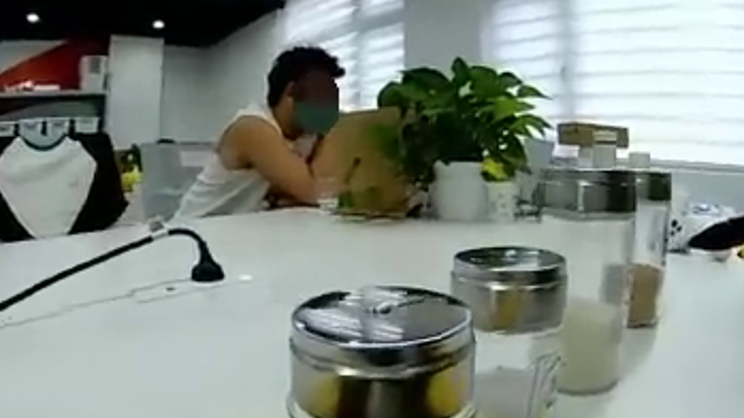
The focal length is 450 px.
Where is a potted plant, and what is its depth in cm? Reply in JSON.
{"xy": [470, 116], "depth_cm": 89.2}
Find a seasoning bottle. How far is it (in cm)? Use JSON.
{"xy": [512, 286], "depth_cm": 14.4}
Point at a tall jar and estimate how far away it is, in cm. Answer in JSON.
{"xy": [380, 399], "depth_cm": 8.8}
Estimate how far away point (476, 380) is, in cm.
15.0
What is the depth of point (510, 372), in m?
0.146
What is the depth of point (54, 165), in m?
0.923
